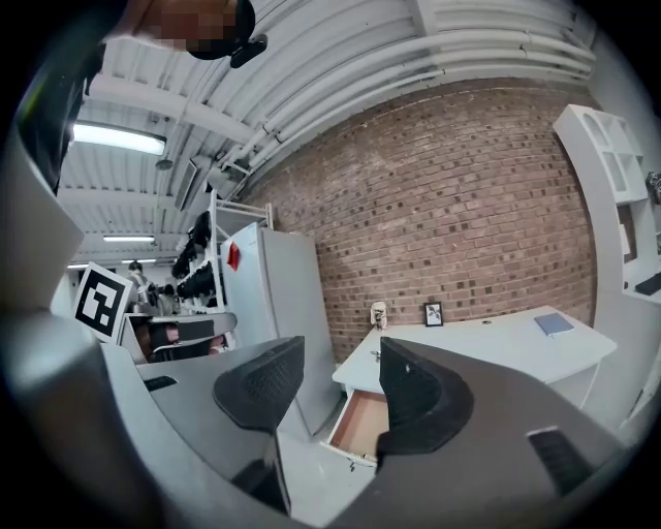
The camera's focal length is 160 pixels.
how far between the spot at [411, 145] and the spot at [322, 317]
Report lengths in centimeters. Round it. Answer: Around 144 cm.
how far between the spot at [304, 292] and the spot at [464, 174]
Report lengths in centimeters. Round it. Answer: Around 132 cm.
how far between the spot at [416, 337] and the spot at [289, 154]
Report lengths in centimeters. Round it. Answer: Around 200 cm.
